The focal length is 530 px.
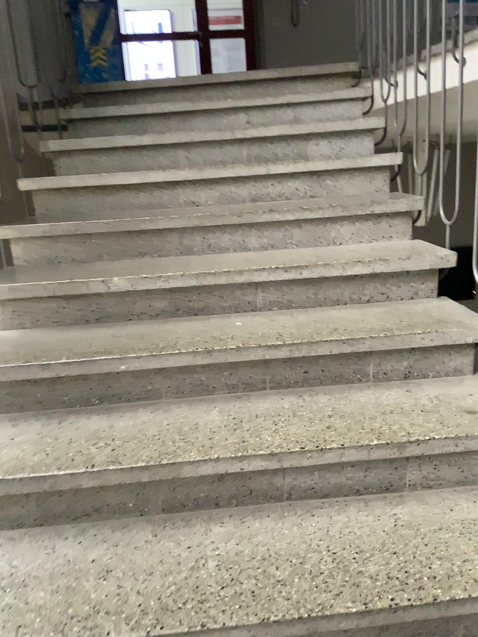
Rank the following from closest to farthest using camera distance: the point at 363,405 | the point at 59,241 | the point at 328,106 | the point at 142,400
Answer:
1. the point at 363,405
2. the point at 142,400
3. the point at 59,241
4. the point at 328,106

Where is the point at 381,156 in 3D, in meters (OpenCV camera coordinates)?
(0.62, -0.67, 2.29)

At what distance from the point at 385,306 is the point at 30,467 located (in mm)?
1160

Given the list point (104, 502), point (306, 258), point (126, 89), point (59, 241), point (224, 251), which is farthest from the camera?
point (126, 89)

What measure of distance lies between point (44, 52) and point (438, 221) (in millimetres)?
2192

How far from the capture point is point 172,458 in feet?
4.09

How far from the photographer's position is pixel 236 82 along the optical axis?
2836mm

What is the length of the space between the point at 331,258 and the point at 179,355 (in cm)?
62

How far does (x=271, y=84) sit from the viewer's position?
278cm

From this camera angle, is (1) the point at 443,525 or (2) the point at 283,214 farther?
(2) the point at 283,214

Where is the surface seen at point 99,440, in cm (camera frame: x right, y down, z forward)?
(-35, 33, 134)

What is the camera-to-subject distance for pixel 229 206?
6.84 feet

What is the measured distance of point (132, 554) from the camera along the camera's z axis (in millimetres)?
1161

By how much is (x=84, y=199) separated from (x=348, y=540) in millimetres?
1762

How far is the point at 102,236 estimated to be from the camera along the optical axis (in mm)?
2098

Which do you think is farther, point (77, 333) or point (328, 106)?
point (328, 106)

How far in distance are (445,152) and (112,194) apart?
4.42ft

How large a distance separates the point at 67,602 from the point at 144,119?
2.37 m

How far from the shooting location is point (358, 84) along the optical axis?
2.68 meters

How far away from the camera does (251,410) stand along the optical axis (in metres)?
1.44

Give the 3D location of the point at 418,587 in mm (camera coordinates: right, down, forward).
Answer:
(351, 537, 1030)

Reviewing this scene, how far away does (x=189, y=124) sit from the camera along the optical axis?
8.95 feet

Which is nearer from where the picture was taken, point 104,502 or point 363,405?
point 104,502
